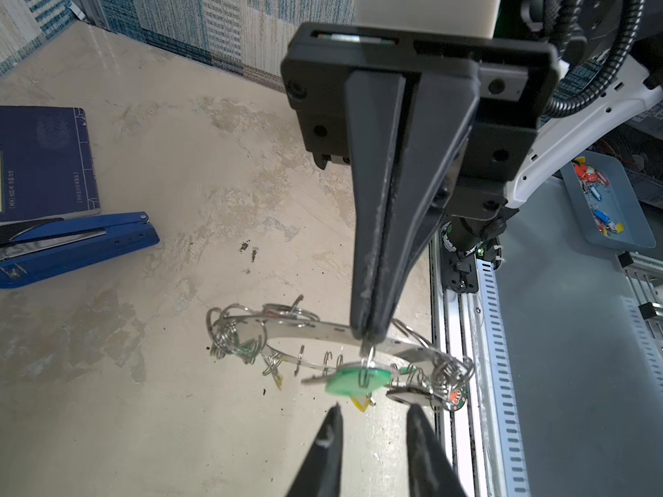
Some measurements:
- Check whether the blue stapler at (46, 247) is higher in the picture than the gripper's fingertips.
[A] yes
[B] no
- A
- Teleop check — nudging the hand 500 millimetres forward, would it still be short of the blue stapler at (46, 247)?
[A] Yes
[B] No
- B
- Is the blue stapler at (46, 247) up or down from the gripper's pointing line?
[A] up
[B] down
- B
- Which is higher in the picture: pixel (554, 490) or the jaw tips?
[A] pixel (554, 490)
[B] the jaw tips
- B
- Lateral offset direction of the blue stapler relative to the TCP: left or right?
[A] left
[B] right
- A
